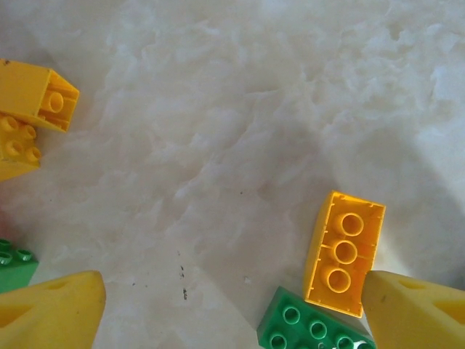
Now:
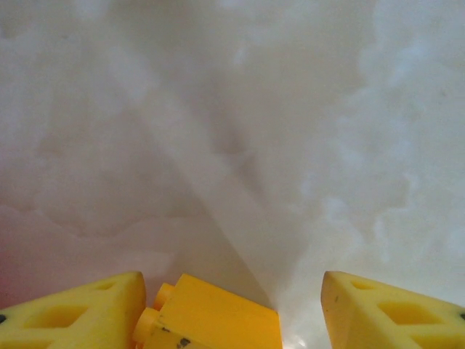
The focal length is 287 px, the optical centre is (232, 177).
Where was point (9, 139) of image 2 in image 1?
out of view
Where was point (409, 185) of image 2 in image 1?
[155, 34]
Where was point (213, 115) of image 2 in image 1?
[65, 15]
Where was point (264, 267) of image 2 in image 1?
[91, 79]
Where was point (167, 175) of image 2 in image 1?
[43, 43]
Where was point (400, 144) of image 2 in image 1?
[149, 17]
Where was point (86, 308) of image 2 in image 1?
on the gripper
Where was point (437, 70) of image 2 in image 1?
out of view
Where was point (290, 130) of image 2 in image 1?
[100, 18]
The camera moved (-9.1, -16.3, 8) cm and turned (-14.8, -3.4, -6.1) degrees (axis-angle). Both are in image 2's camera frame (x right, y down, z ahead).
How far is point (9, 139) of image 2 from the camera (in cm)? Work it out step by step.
In image 1: out of view, so can't triangulate
Depth ≈ 10.6 cm
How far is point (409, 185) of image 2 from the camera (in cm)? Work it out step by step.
In image 1: (155, 34)
Lens distortion: small
Corrected for the turn = (155, 34) rotated by (14.8, 3.4, 6.1) degrees = (183, -80)
Disparity in y = -80 − 185 = -265 px
Pixels from centre = -80 − 177 = -257 px
Depth = (focal length × move down − pixels from centre × move ahead) ÷ disparity = (287 × (-16.3) − (-257) × 8) ÷ (-265) = (-4678.1 − (-2056)) ÷ (-265) = -2622.1 ÷ (-265) = 9.9 cm
